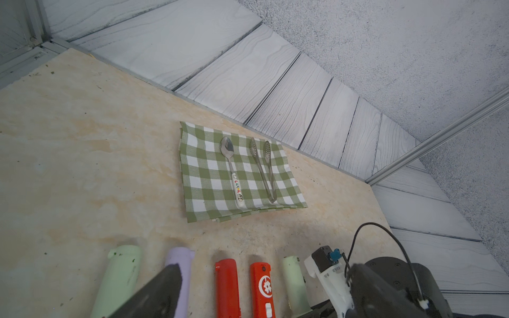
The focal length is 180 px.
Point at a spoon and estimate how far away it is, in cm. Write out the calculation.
Position in the image: (227, 146)
Edges: (224, 136), (239, 208)
Size in pixels = sqrt((239 - 224)^2 + (208 - 136)^2) = 74 px
True size ≈ 17.5 cm
Depth = focal length * true size / size in pixels = 180 * 17.5 / 74 = 42.6 cm
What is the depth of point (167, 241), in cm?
29.1
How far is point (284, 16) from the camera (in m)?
0.402
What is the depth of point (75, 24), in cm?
35.6
